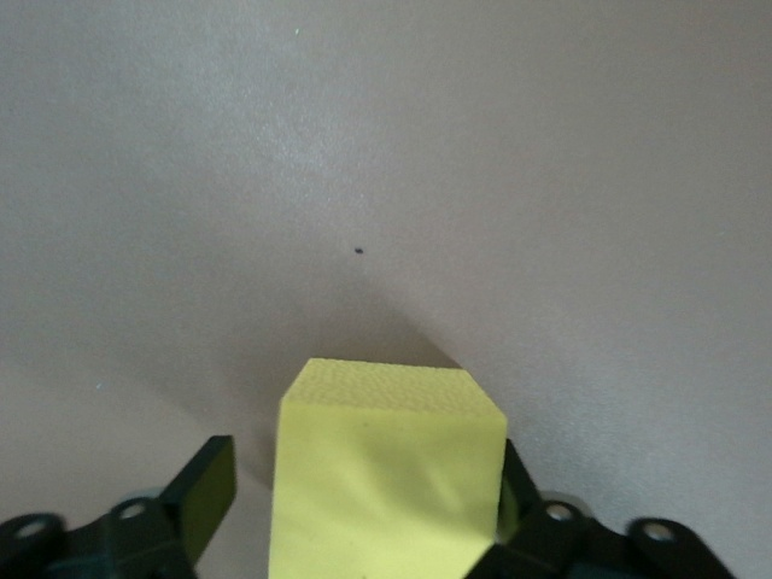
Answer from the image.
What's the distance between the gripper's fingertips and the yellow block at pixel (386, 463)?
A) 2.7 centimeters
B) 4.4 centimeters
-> B) 4.4 centimeters
